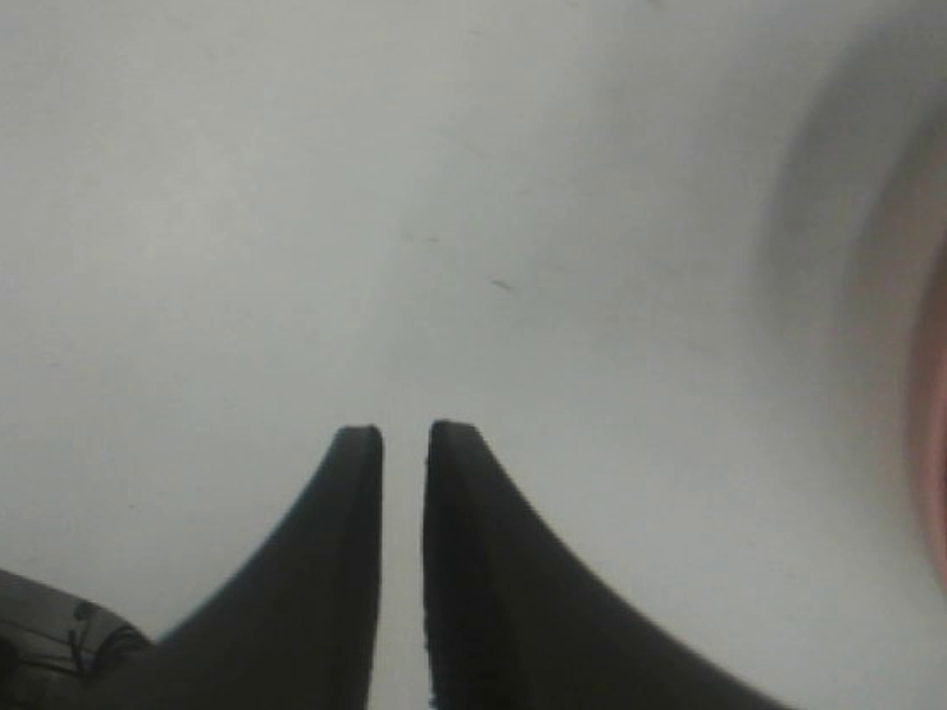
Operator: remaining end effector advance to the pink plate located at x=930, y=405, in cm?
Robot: It's 9.0cm.
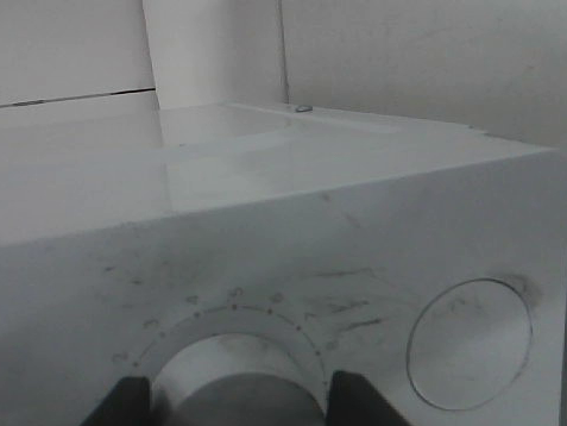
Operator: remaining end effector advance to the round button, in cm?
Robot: It's 3.0cm.
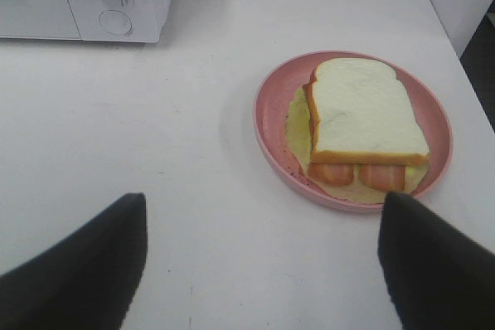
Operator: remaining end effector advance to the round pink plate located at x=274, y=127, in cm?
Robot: It's 31.2cm.
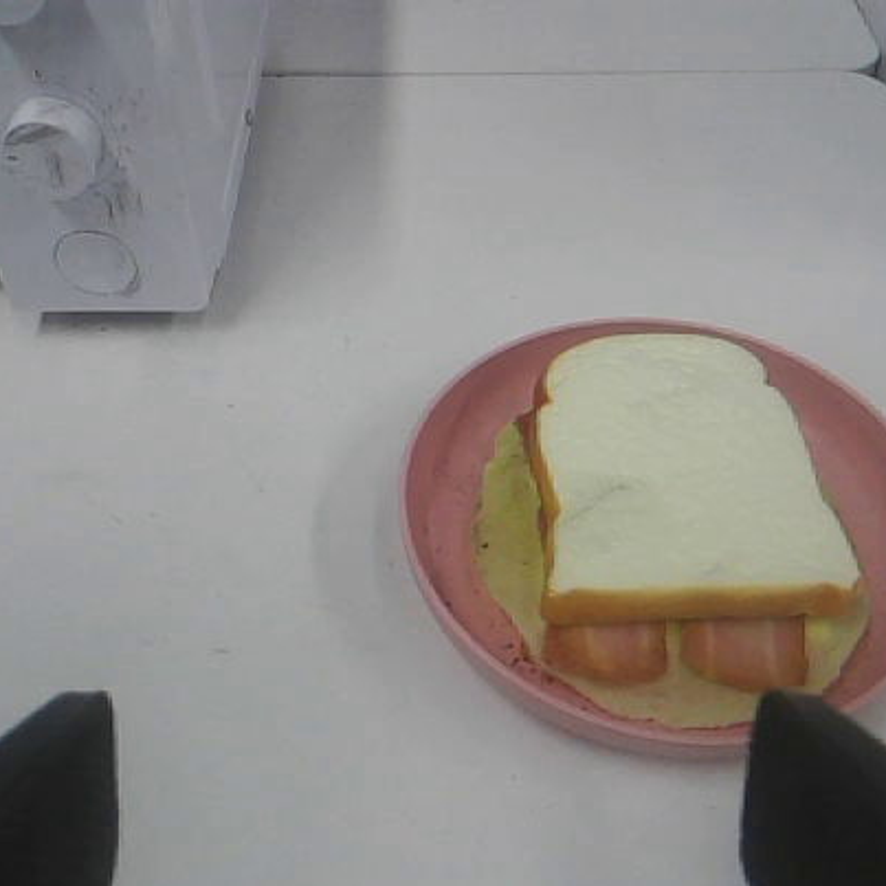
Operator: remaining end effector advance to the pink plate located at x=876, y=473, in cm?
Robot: It's 32.0cm.
